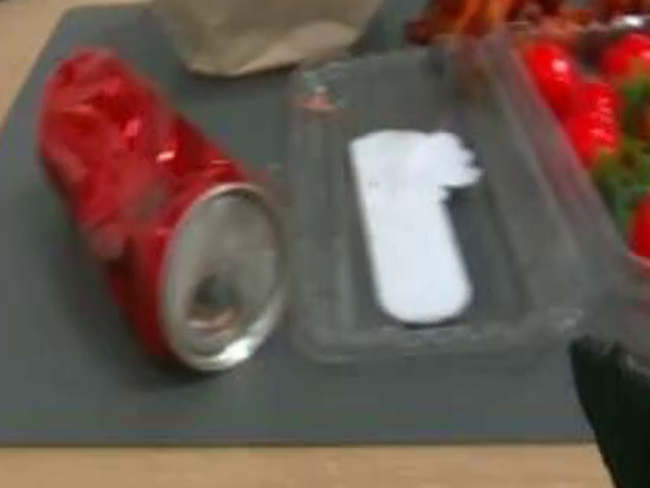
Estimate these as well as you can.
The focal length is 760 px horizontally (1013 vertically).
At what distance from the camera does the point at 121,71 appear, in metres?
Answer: Roughly 0.320 m from the viewpoint.
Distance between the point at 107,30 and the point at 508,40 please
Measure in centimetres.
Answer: I'd say 28.5 cm.
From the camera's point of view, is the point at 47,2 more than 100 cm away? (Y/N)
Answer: N
